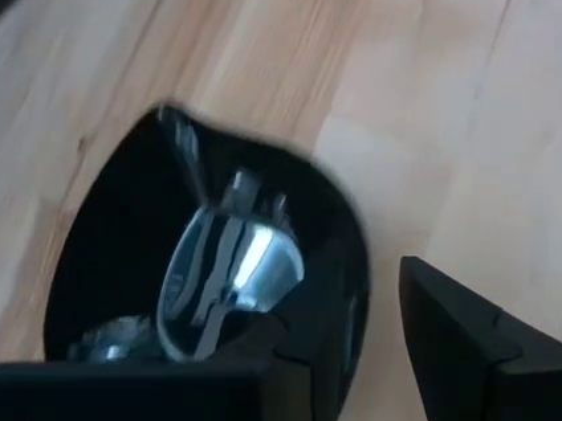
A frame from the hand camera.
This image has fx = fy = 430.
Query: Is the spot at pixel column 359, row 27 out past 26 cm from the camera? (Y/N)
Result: N.
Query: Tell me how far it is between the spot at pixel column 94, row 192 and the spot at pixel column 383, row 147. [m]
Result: It comes to 0.088 m.
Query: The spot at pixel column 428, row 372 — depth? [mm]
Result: Looks like 81 mm.
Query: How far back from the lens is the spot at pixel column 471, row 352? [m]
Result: The depth is 0.061 m.
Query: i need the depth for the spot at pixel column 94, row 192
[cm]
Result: Approximately 13.1 cm.
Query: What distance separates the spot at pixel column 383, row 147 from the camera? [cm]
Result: It's about 13.6 cm away.
